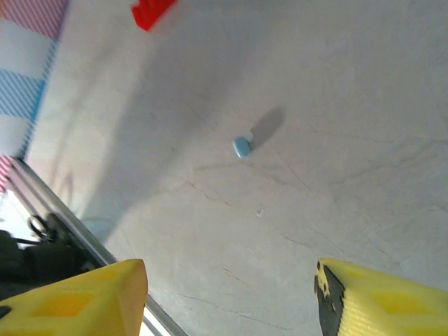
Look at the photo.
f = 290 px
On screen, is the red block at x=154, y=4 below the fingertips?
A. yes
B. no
B
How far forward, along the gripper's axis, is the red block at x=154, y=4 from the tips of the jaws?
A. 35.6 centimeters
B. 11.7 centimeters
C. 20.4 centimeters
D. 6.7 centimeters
A
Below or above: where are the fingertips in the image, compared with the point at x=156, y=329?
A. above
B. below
A
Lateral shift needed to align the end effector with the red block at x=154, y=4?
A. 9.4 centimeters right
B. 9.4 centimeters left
B
